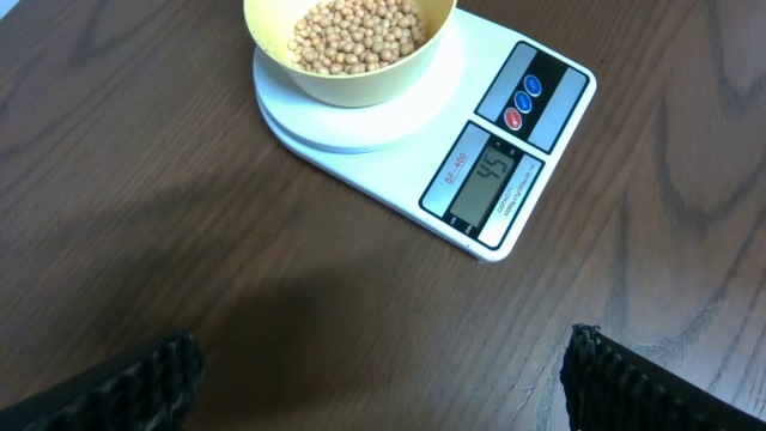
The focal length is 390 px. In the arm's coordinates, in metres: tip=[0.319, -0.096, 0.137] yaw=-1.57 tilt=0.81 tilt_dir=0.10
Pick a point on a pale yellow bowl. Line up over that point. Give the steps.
Pale yellow bowl: at (368, 89)
Where the gripper would land: (409, 356)
Error right in the picture ≈ -0.017 m
Error up in the picture ≈ 0.138 m
Picture right, in the arm's axes = (cos(yaw), sin(yaw)) = (cos(-1.57), sin(-1.57)) = (0.001, -1.000)
Picture up, in the arm's axes = (-sin(yaw), cos(yaw)) = (1.000, 0.001)
Move = error right × picture right + error up × picture up = -0.017 × (0.001, -1.000) + 0.138 × (1.000, 0.001) = (0.138, 0.017) m
New position = tip + move = (0.319, -0.096) + (0.138, 0.017) = (0.457, -0.079) m
Length of the move = √(0.138² + 0.017²) = 0.139 m
Already lined up (within 0.02 m)? 0.139 ≥ 0.02, so no
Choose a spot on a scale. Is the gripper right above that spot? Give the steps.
Scale: at (450, 151)
Where the gripper would land: (409, 356)
Error right in the picture ≈ 0.029 m
Error up in the picture ≈ 0.123 m
Picture right, in the arm's axes = (cos(yaw), sin(yaw)) = (cos(-1.57), sin(-1.57)) = (0.001, -1.000)
Picture up, in the arm's axes = (-sin(yaw), cos(yaw)) = (1.000, 0.001)
Move = error right × picture right + error up × picture up = 0.029 × (0.001, -1.000) + 0.123 × (1.000, 0.001) = (0.123, -0.029) m
New position = tip + move = (0.319, -0.096) + (0.123, -0.029) = (0.442, -0.125) m
Length of the move = √(0.123² + (-0.029)²) = 0.126 m
Lined up (within 0.02 m)? 0.126 ≥ 0.02, so no
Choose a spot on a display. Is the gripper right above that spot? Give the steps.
Display: at (493, 168)
Where the gripper would land: (409, 356)
Error right in the picture ≈ 0.055 m
Error up in the picture ≈ 0.111 m
Picture right, in the arm's axes = (cos(yaw), sin(yaw)) = (cos(-1.57), sin(-1.57)) = (0.001, -1.000)
Picture up, in the arm's axes = (-sin(yaw), cos(yaw)) = (1.000, 0.001)
Move = error right × picture right + error up × picture up = 0.055 × (0.001, -1.000) + 0.111 × (1.000, 0.001) = (0.111, -0.055) m
New position = tip + move = (0.319, -0.096) + (0.111, -0.055) = (0.430, -0.151) m
Length of the move = √(0.111² + (-0.055)²) = 0.124 m
Lined up (within 0.02 m)? 0.124 ≥ 0.02, so no
